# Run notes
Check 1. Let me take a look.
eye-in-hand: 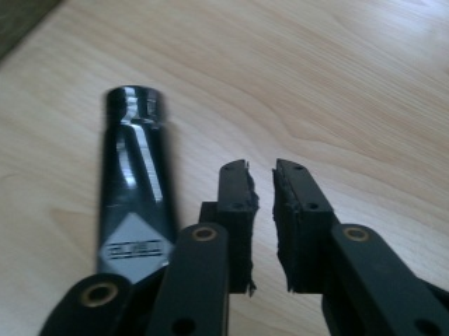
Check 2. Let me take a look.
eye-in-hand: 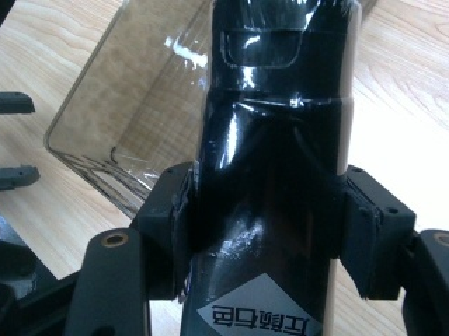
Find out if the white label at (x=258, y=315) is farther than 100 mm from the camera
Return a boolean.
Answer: False
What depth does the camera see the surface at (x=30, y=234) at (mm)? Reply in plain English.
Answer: In camera coordinates, the surface at (x=30, y=234) has a depth of 339 mm.
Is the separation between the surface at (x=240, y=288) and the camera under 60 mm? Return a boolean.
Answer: False
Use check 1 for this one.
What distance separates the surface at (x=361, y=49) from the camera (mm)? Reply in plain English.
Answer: The range from the camera to the surface at (x=361, y=49) is 224 mm.
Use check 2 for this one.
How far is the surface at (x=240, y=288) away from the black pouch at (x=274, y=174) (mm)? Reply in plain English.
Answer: Straight-line distance, the surface at (x=240, y=288) to the black pouch at (x=274, y=174): 29 mm.
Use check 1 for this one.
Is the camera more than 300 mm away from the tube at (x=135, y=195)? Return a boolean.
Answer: False
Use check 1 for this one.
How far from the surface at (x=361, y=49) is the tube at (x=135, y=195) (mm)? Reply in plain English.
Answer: The segment joining the tube at (x=135, y=195) and the surface at (x=361, y=49) has a length of 192 mm.
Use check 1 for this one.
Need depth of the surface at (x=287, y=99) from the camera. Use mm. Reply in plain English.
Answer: In camera coordinates, the surface at (x=287, y=99) has a depth of 211 mm.
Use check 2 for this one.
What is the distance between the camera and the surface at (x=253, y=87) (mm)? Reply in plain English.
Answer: Seen from the camera, the surface at (x=253, y=87) lies at a depth of 72 mm.
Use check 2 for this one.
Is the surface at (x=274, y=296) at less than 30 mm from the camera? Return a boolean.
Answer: False
